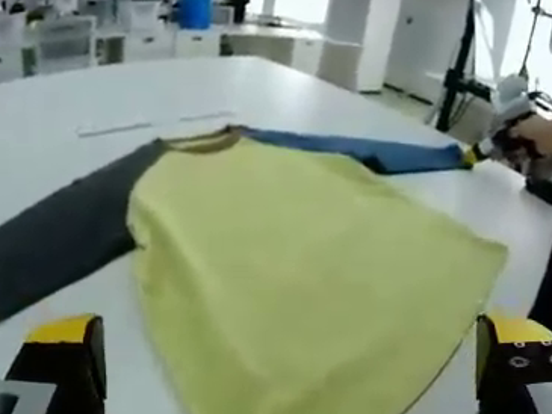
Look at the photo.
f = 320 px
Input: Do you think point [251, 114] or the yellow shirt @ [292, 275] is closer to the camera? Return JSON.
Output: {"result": "yellow shirt @ [292, 275]"}
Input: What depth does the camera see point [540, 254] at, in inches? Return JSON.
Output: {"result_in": 12.6}
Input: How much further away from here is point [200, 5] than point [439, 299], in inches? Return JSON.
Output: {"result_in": 76.2}
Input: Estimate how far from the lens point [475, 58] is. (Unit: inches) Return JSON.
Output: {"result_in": 26.4}
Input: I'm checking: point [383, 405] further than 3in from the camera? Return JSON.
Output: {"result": true}
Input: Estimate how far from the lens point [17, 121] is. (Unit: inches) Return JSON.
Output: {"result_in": 18.0}
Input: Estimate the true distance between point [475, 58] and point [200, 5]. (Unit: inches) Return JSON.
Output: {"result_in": 89.6}
